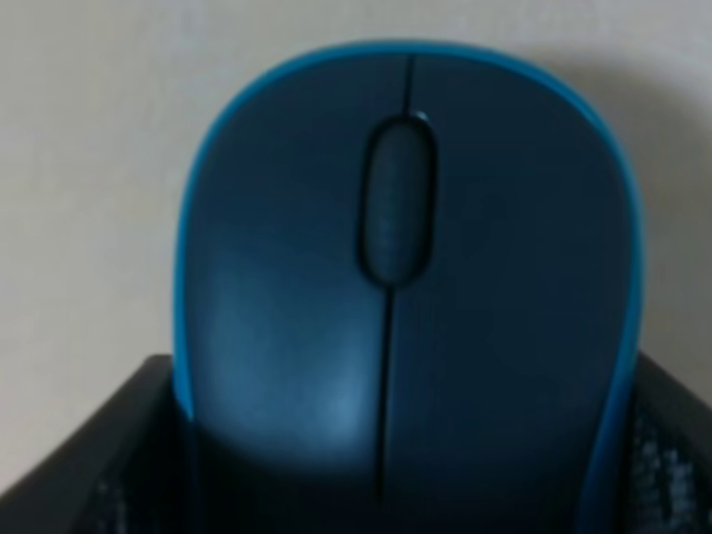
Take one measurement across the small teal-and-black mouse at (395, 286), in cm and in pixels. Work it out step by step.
Real size ≈ 5.8 cm
Opposite edges: (176, 286), (641, 288)
Size in pixels = √((641 − 176)² + (288 − 286)²) = 465 px
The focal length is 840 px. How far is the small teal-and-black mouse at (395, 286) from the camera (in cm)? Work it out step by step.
Depth = focal length × real size / size in pixels = 840 × 5.8 / 465 = 10.5 cm
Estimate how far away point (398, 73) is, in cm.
11.0
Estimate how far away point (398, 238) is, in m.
0.101
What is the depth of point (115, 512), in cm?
8.7
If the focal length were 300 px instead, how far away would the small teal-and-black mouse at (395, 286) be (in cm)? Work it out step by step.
Depth = focal length × real size / size in pixels = 300 × 5.8 / 465 = 3.7 cm
